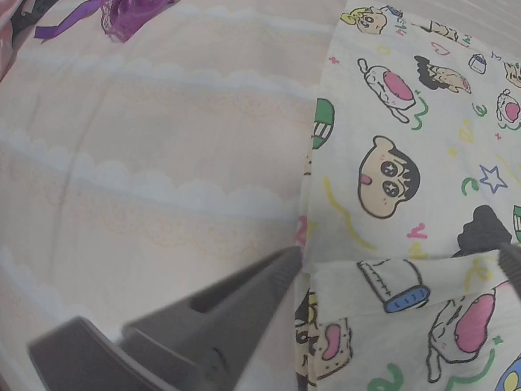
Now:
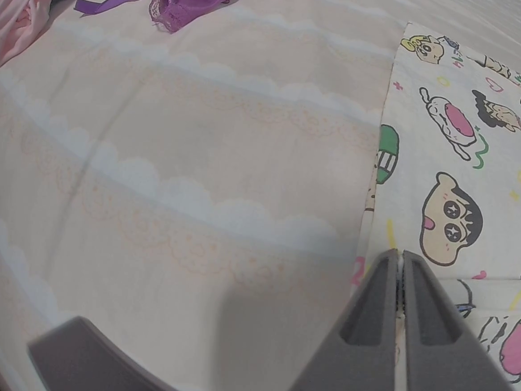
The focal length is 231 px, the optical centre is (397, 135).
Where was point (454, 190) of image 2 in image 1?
[391, 151]
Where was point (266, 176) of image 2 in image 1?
[216, 157]
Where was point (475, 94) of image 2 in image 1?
[418, 59]
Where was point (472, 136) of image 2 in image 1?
[412, 100]
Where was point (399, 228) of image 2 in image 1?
[337, 186]
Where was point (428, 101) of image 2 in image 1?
[366, 71]
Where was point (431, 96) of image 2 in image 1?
[369, 66]
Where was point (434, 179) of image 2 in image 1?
[371, 142]
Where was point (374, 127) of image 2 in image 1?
[311, 101]
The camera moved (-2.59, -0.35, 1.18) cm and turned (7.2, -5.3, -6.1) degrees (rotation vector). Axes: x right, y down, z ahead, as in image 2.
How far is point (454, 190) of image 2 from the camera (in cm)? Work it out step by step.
Match in image 1: (391, 151)
Lens distortion: small
Corrected for the turn = (391, 151) rotated by (-7.2, 5.3, 6.1) degrees = (409, 181)
Disparity in x = 409 - 454 = -45 px
Pixels from centre = 409 - 397 = 12 px
Depth = (focal length * move right - pixels from centre * move ahead) / disparity = (231 * (-2.59) - 12 * 1.18) / (-45) = (-598.29 - 14.16) / (-45) = -612.45 / (-45) = 13.6 cm
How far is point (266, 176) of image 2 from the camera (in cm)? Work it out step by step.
Match in image 1: (216, 157)
Lens distortion: too large to triangulate
Depth ≈ 9.6 cm
